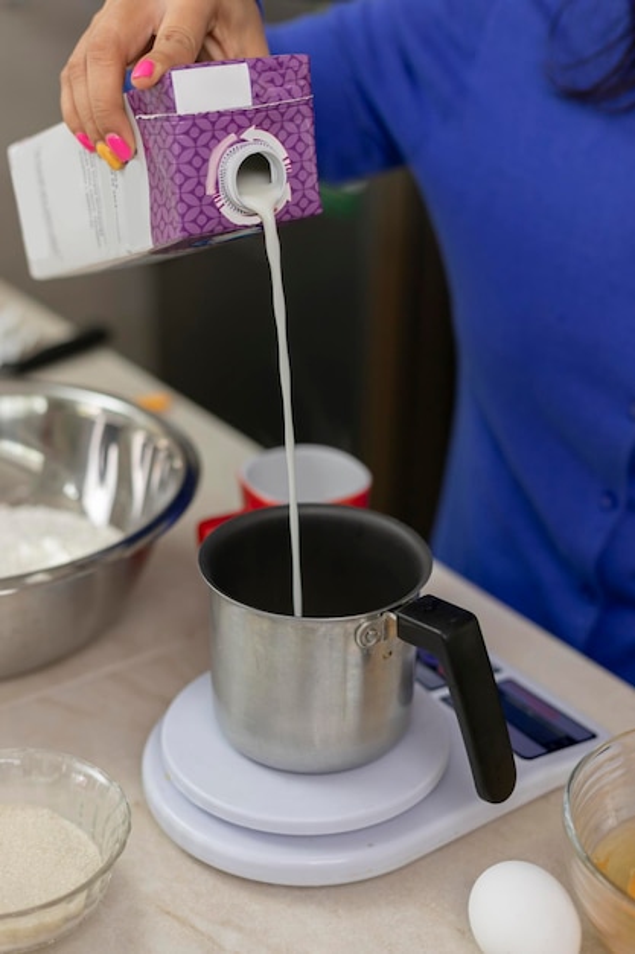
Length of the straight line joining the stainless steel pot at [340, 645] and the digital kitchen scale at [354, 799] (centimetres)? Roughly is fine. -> 9cm
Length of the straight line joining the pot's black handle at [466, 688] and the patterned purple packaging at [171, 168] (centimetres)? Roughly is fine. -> 28cm
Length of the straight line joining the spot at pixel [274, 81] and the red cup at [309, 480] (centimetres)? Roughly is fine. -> 36cm
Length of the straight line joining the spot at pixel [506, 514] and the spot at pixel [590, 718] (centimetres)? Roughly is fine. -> 32cm
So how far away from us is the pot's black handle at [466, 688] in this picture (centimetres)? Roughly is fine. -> Depth: 86cm.
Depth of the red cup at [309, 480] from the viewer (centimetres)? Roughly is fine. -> Roughly 121cm.
